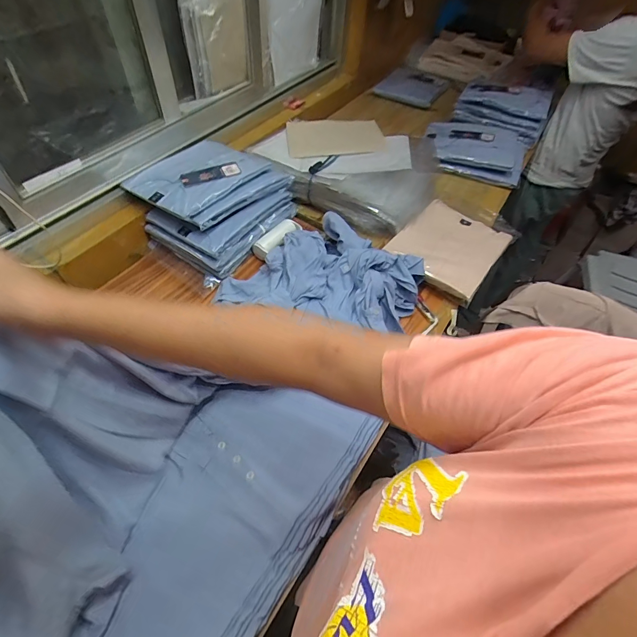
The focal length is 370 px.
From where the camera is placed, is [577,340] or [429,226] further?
[429,226]

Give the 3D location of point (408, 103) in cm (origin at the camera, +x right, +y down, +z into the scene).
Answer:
(32.5, -77.7, 134.3)

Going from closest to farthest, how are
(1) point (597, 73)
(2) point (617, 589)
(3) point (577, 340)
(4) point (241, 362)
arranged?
(2) point (617, 589) < (3) point (577, 340) < (4) point (241, 362) < (1) point (597, 73)

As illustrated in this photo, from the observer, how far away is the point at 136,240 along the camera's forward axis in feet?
2.628

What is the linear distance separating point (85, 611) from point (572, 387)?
52.6 cm

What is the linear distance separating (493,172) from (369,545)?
1.103 metres

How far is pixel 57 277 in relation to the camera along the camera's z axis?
696 millimetres

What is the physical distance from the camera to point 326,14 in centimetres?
109.3

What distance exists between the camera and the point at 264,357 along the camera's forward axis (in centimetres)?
33.0

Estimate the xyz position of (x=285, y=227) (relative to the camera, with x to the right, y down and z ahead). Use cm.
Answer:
(-7.2, -20.0, 81.7)

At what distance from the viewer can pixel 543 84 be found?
122.4 cm

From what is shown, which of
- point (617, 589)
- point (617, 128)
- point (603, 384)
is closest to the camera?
point (617, 589)

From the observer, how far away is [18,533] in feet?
1.122

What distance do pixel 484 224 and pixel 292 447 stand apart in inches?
27.92

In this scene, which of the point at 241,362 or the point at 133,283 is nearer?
the point at 241,362

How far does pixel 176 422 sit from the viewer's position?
1.768ft

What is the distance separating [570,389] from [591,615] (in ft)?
0.346

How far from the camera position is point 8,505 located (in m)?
0.335

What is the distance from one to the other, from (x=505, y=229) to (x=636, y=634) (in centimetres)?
91.9

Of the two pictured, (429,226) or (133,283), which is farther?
(429,226)

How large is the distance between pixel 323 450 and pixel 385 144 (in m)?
0.835

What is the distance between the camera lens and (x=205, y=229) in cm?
72.6

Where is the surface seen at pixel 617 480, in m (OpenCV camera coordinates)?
(0.143, 0.077, 0.177)
